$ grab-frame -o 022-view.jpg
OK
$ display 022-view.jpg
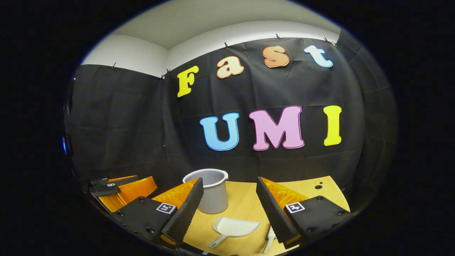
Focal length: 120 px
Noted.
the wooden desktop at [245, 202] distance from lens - 54.9 centimeters
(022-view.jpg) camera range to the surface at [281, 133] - 69.9 centimeters
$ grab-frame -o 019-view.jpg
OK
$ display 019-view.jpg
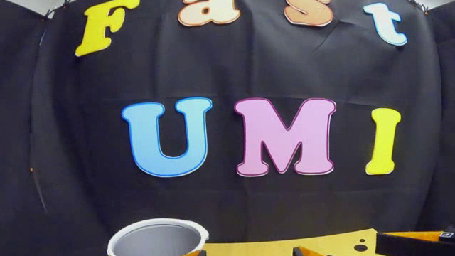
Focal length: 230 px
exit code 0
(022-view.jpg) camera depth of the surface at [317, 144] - 59.2 centimeters
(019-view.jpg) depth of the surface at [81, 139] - 75.6 centimeters
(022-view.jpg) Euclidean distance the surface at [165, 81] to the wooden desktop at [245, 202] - 153.0 centimeters
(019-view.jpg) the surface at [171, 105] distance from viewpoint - 74.5 centimeters
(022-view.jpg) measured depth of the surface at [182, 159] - 111.5 centimeters
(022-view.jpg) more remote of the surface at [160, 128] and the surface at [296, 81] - The surface at [160, 128]
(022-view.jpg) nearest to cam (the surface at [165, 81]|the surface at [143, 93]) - The surface at [143, 93]
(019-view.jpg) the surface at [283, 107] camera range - 72.6 centimeters
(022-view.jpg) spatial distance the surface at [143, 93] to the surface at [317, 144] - 155.7 centimeters
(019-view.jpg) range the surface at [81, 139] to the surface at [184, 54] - 52.8 centimeters
